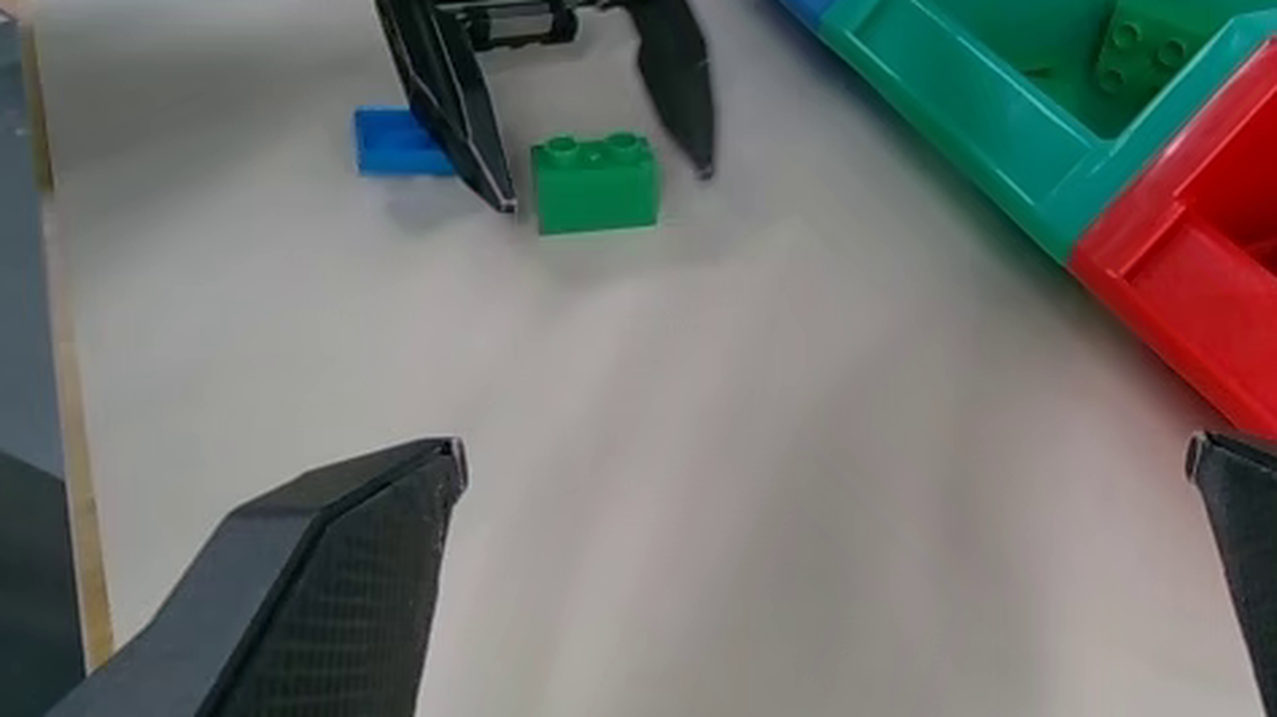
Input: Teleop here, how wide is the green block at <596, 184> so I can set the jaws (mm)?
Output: About 32 millimetres.
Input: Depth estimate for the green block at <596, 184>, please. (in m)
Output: The depth is 0.279 metres.
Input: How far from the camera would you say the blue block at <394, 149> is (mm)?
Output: Somewhere near 288 millimetres.
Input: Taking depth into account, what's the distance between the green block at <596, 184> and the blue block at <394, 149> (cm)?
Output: Estimated: 5.9 centimetres.
